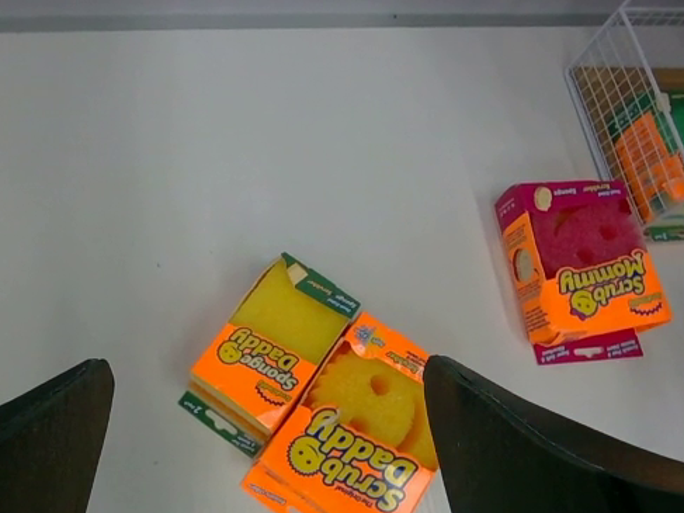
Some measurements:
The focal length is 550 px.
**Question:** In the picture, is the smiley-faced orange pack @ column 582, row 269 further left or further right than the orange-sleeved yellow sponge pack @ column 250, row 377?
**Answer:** Right

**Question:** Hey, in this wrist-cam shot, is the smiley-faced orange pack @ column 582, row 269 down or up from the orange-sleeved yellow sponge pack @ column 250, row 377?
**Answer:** Up

